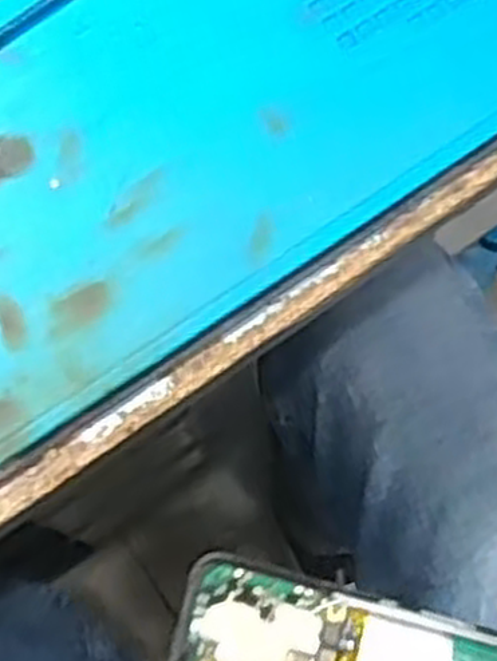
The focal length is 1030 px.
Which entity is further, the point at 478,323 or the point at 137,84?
the point at 478,323

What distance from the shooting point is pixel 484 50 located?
341 mm

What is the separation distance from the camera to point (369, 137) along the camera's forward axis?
0.33 metres

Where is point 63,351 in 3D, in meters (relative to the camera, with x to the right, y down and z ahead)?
(-0.056, 0.006, 0.318)

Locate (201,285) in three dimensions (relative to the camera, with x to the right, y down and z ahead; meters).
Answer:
(-0.015, -0.014, 0.323)

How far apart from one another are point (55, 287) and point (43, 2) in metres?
0.10

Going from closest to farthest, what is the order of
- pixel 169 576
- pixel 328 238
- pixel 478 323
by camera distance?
pixel 328 238 → pixel 478 323 → pixel 169 576

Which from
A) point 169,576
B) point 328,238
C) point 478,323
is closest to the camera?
point 328,238

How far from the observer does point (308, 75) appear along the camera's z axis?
0.34m

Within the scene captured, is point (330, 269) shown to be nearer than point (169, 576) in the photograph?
Yes

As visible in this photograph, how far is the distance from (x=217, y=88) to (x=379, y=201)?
0.07m

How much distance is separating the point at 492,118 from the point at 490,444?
0.576ft

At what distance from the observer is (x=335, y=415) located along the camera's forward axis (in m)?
0.50

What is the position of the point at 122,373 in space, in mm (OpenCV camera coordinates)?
(-38, 13, 315)

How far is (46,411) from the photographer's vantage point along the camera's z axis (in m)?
0.31

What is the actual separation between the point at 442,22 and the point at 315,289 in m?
0.10

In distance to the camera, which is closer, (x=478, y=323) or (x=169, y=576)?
(x=478, y=323)

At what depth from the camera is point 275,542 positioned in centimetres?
103.2

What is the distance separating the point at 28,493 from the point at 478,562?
22.6 centimetres

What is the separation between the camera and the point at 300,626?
30.6 centimetres

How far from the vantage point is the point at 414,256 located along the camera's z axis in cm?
51.4

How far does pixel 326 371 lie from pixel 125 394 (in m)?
0.20

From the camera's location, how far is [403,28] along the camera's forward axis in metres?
0.34
